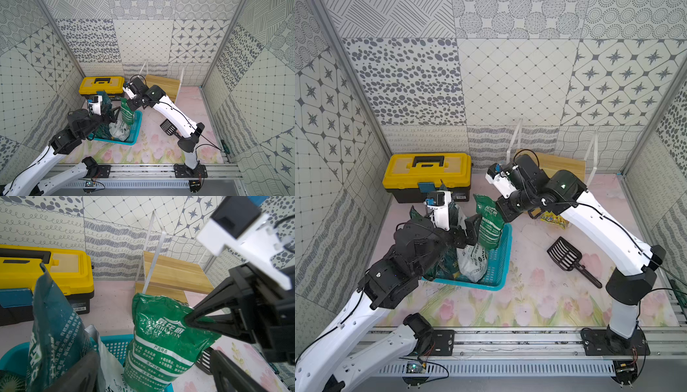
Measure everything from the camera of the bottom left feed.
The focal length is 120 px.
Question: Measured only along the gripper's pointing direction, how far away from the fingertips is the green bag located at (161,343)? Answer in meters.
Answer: 0.067 m

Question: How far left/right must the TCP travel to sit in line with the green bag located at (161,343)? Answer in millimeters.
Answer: right 10 mm

